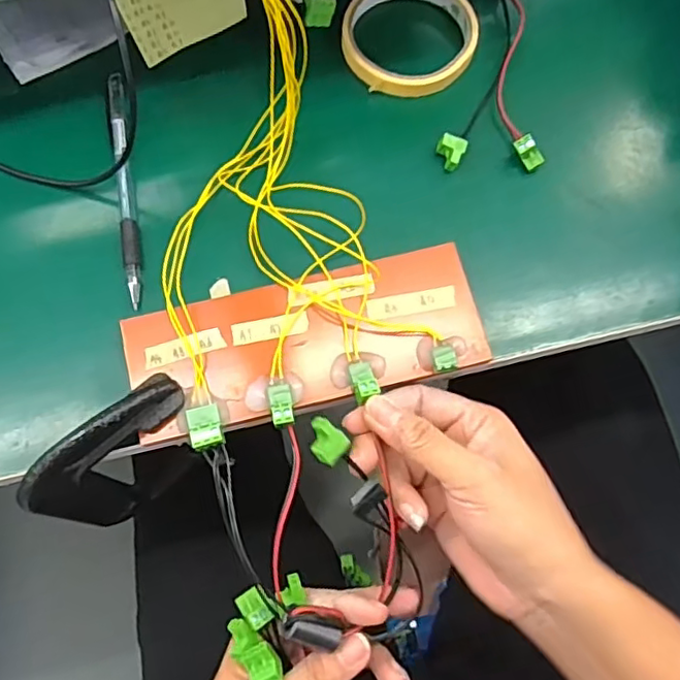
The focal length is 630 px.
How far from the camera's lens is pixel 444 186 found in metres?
0.394

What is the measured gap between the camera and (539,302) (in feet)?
1.222

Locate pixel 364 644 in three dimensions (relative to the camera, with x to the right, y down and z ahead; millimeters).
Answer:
(12, 157, 329)

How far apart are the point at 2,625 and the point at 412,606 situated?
0.935 meters

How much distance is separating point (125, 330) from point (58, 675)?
95.6cm

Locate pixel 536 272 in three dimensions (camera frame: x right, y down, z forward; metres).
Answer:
(0.114, -0.040, 0.377)

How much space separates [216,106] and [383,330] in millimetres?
207

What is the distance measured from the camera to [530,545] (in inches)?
12.00

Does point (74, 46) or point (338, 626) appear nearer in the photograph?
point (338, 626)

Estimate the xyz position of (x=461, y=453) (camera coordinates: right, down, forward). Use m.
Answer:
(0.058, 0.055, 0.310)

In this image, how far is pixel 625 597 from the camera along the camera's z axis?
1.029ft

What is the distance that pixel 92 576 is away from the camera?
1090mm

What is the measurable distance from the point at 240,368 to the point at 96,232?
12.7cm

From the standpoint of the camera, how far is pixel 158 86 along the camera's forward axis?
1.294 ft

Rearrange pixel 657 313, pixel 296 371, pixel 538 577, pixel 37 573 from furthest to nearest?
pixel 37 573
pixel 657 313
pixel 296 371
pixel 538 577

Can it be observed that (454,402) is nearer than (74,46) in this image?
Yes

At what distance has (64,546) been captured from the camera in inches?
42.00

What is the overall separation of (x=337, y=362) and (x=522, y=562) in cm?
13.3

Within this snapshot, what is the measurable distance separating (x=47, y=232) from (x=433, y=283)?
0.777ft

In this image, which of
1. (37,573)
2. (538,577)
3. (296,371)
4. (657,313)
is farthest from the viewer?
(37,573)

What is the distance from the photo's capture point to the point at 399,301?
35.9 centimetres

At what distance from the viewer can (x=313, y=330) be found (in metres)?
0.348

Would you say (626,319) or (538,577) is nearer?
(538,577)
